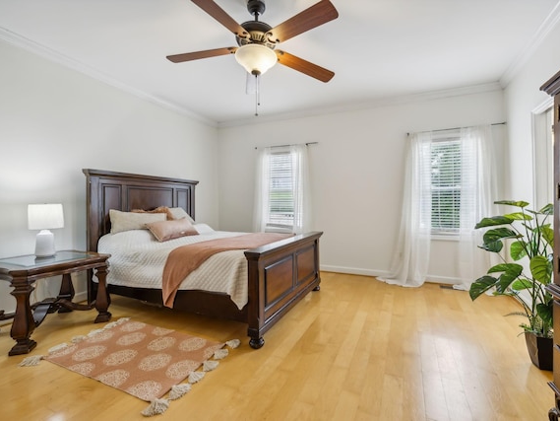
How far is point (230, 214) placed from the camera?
5253mm

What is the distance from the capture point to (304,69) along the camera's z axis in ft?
7.62

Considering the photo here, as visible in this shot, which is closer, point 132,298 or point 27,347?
point 27,347

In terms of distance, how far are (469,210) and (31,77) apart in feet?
17.3

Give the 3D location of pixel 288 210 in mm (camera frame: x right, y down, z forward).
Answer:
(162, -2, 4665)

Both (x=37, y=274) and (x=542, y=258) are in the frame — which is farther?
(x=37, y=274)

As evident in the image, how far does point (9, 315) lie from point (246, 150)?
3774 millimetres

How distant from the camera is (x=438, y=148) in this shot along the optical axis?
12.2ft

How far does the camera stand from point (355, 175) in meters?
4.20

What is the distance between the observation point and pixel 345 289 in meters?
3.52

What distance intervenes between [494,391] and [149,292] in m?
2.83

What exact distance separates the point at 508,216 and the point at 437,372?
1.22 metres

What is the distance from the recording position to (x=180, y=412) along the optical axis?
1.47 m

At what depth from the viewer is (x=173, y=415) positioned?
145 centimetres

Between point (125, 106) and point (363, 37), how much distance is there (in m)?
3.11

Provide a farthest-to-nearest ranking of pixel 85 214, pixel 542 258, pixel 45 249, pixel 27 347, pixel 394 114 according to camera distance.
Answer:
pixel 394 114, pixel 85 214, pixel 45 249, pixel 27 347, pixel 542 258

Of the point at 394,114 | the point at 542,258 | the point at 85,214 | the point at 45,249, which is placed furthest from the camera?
the point at 394,114

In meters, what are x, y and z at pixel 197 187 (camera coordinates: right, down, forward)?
(-1.47, -0.41, 4.88)

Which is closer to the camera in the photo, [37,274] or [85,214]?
[37,274]

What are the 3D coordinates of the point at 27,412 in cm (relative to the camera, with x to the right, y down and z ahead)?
(-136, 109, 150)

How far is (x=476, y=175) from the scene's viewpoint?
3.45 metres

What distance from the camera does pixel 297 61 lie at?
7.30ft

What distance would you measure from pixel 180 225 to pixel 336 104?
116 inches
